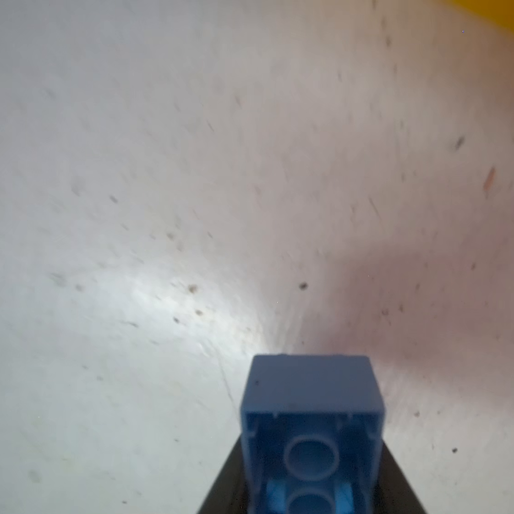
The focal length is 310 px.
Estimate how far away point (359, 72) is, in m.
0.099
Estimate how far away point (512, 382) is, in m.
0.122
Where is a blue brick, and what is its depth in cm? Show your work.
Pixel: (325, 506)
Opposite edges: (243, 452), (380, 452)
Span in pixels = 380 - 243 = 137 px
Physical span ≈ 3.1 cm
Depth = focal length · physical span / span in pixels = 310 · 3.1 / 137 = 7.0 cm
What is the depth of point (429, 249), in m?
0.112
